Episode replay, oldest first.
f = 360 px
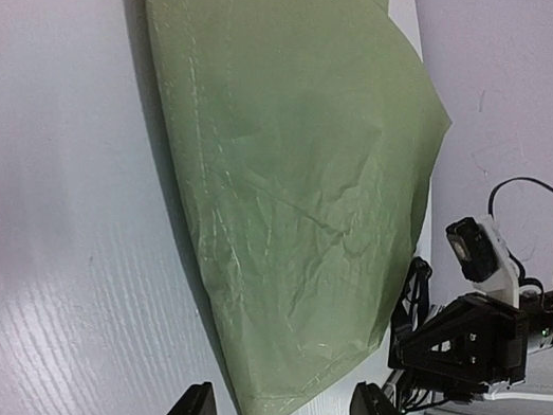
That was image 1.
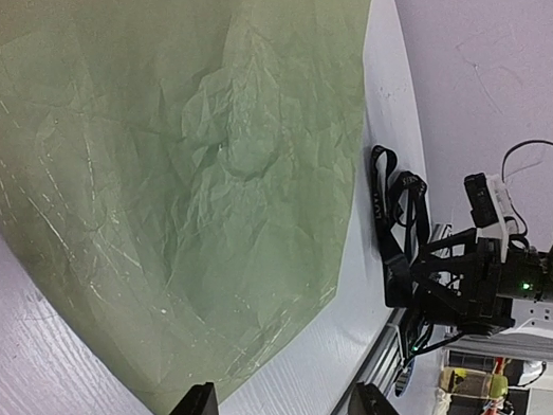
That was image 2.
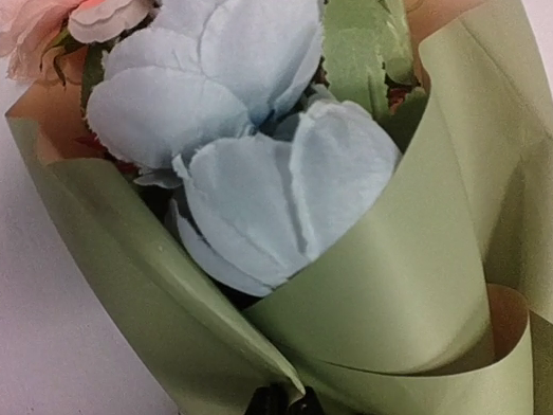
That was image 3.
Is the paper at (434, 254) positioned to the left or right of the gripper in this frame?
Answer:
right
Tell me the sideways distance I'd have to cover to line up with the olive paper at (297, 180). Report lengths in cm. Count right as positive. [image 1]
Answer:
0.5
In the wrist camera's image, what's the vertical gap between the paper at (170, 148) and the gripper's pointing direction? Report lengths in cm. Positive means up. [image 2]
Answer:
5.2
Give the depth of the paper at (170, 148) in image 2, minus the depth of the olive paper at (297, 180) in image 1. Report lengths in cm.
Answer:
-7.1
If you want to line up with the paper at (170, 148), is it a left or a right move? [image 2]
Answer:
left
